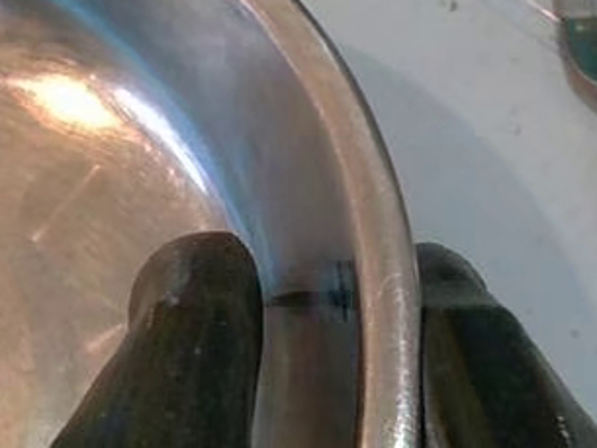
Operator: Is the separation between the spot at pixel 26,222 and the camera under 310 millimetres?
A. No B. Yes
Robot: B
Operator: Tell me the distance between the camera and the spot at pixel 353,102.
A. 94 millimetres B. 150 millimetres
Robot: A
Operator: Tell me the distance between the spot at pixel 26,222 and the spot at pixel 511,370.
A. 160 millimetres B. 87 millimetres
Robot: B
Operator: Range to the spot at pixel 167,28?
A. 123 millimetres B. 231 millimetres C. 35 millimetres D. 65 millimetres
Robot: A
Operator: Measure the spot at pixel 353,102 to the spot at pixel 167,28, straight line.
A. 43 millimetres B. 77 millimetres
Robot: A
